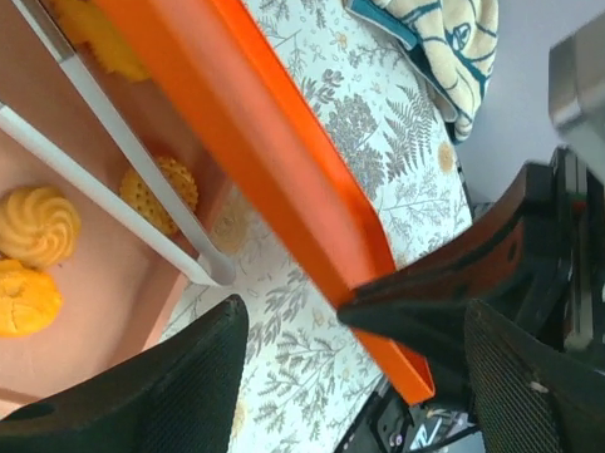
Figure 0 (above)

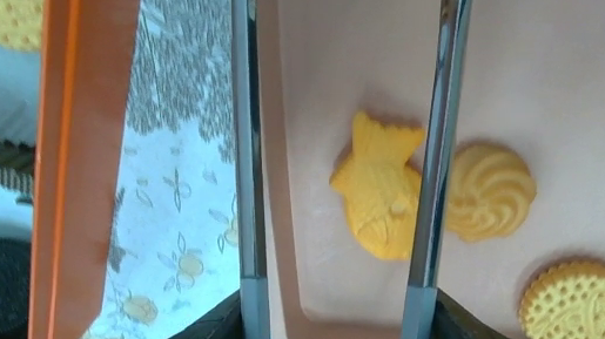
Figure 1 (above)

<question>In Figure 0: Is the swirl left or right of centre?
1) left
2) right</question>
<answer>1)</answer>
